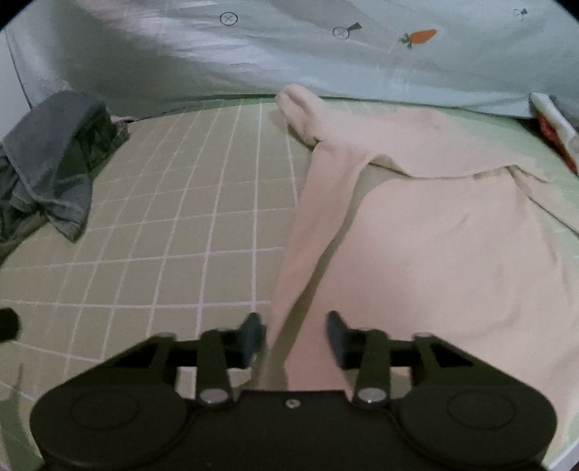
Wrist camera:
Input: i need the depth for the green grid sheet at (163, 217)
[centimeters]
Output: about 25.3 centimeters
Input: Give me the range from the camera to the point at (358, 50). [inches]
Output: about 14.3 inches
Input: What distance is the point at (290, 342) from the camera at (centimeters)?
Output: about 16.7 centimeters
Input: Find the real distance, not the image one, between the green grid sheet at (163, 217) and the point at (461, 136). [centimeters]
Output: about 47.5 centimeters
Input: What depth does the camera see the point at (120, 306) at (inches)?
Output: about 7.3 inches
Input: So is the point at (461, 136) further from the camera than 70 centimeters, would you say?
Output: nope
